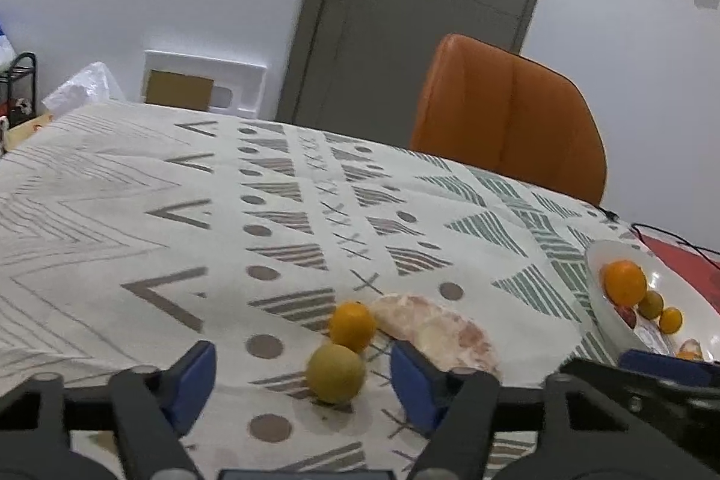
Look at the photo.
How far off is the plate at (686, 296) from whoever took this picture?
0.325 metres
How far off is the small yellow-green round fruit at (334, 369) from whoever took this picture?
0.190 metres
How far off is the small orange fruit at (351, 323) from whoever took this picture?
0.221 metres
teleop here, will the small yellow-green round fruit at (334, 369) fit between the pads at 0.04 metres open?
Yep
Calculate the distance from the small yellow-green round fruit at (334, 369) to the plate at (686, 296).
0.391 metres
